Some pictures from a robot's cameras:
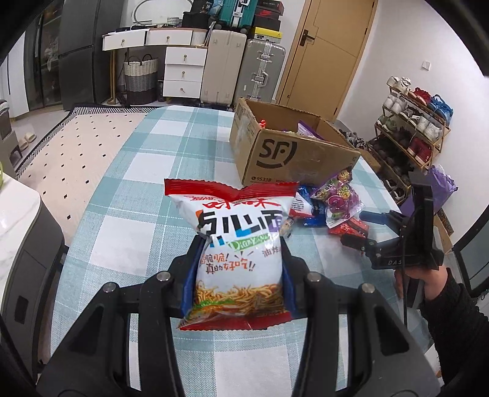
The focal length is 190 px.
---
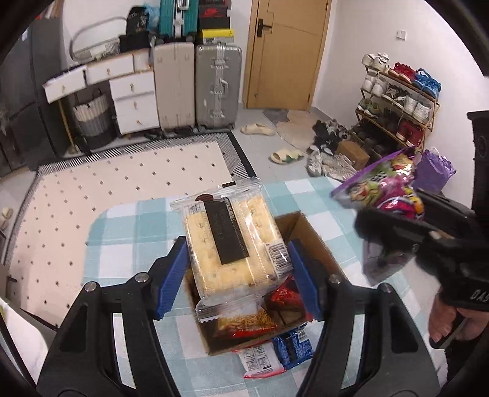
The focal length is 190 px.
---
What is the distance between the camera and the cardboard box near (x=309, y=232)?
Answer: approx. 27.6 centimeters
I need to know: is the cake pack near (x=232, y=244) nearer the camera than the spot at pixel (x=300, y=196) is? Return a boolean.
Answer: true
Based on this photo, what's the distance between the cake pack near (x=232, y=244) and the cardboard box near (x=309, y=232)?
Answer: approx. 20.4 centimeters
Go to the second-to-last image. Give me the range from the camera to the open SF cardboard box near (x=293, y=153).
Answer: approx. 27.3 centimeters
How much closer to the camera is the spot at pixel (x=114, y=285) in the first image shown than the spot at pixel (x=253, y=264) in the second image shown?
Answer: 3.9 centimeters
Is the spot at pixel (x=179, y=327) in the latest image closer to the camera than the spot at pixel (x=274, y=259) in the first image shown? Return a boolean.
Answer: false
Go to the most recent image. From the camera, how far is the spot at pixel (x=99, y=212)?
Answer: approx. 90.2 centimeters
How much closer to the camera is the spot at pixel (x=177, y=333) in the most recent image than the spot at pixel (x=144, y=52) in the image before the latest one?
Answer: 115.9 centimeters
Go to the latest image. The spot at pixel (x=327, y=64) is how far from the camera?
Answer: approx. 177.1 centimeters
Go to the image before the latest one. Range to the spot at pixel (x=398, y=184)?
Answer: approx. 122.6 centimeters
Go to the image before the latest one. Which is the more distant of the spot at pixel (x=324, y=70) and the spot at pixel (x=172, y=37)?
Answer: the spot at pixel (x=324, y=70)
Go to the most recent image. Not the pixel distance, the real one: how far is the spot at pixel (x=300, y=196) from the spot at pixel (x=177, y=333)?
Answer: approx. 41.8 centimeters
